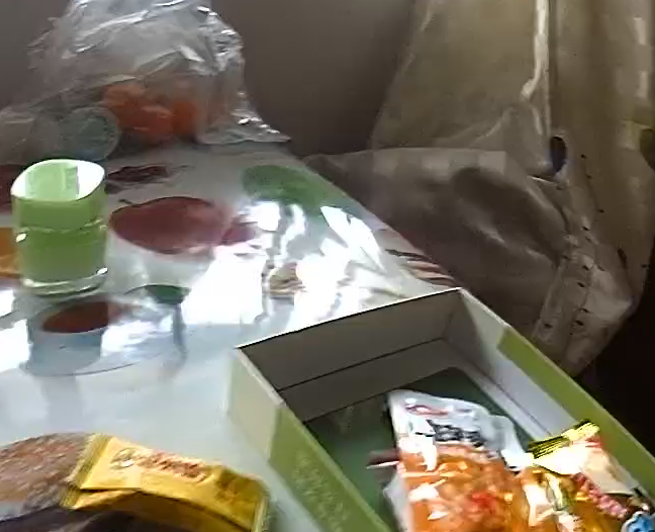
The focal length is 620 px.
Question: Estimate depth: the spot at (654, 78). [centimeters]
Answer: approximately 61.1 cm

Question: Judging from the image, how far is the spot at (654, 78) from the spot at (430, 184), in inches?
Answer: approximately 11.7 in

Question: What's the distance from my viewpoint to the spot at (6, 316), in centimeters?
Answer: approximately 30.7 cm

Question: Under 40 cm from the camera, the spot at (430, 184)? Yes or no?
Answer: no

